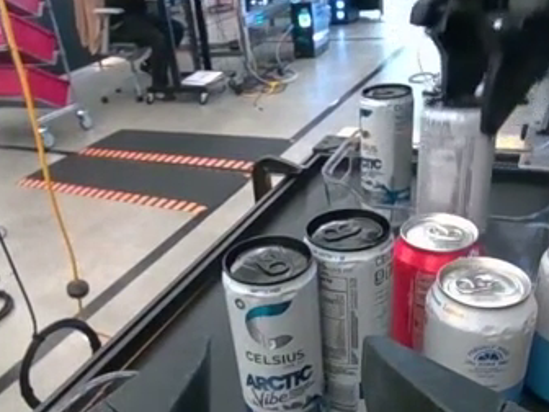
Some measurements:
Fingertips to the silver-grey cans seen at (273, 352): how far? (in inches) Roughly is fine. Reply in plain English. I estimate 8 in.
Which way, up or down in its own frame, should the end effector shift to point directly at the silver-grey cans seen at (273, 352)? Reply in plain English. The gripper should go down.
